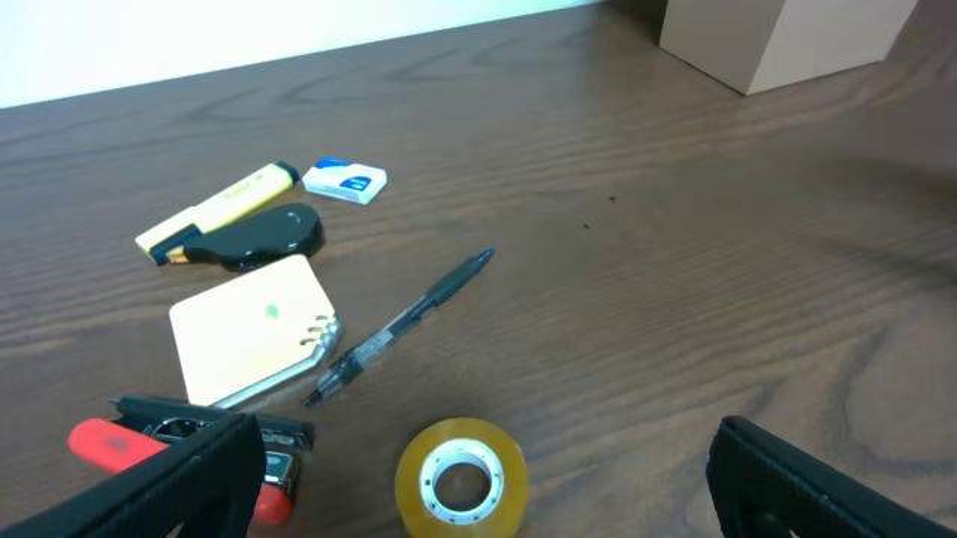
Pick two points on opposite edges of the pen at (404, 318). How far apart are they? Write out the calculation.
Real size ≈ 14.4 cm
Opposite edges: (303, 404), (487, 249)
Size in the image = sqrt((487 - 303)^2 + (404 - 249)^2) = 241 px
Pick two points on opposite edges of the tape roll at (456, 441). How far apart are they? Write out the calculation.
Real size ≈ 5.4 cm
Opposite edges: (397, 478), (527, 478)
Size in the image = 527 - 397 = 130 px
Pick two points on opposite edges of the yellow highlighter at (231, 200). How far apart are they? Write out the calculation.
Real size ≈ 11.4 cm
Opposite edges: (146, 252), (289, 166)
Size in the image = sqrt((289 - 146)^2 + (252 - 166)^2) = 167 px
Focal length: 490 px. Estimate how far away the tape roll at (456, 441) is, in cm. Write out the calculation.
Distance from the camera = focal length * real size / size in the image = 490 * 5.4 / 130 = 20.4 cm
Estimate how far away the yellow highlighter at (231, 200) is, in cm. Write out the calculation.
Distance from the camera = focal length * real size / size in the image = 490 * 11.4 / 167 = 33.4 cm
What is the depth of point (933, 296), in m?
0.29
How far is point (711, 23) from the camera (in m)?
0.47
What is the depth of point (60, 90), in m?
0.49
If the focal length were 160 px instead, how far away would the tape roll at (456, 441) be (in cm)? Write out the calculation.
Distance from the camera = focal length * real size / size in the image = 160 * 5.4 / 130 = 6.6 cm
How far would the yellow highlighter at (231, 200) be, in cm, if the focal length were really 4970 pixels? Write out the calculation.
Distance from the camera = focal length * real size / size in the image = 4970 * 11.4 / 167 = 339.3 cm
